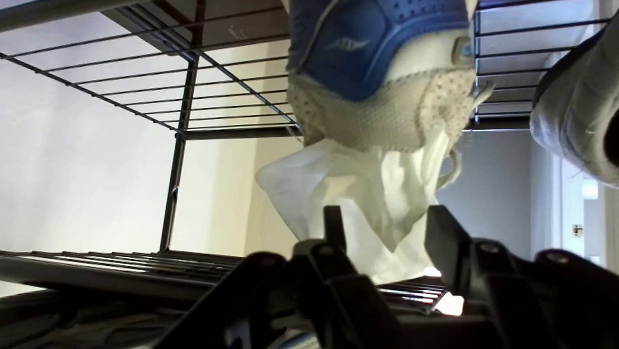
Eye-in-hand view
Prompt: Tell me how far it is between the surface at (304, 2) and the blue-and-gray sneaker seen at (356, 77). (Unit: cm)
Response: 3.3 cm.

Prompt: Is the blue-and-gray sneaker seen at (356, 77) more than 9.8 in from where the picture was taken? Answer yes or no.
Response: No.

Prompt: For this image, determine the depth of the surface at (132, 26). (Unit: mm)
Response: 582 mm.

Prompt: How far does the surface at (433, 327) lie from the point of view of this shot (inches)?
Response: 3.6 in.

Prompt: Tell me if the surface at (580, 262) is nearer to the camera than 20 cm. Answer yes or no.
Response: Yes.

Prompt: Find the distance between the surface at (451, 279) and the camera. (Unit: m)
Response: 0.137 m.

